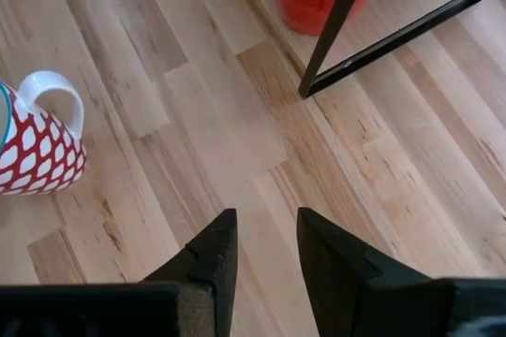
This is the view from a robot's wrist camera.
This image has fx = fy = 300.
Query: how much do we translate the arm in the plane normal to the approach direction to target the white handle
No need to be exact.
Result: Move 6 inches left and 2 inches up.
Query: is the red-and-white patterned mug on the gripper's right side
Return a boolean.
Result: False
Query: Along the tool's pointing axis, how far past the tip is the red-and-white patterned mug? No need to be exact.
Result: 4 inches.
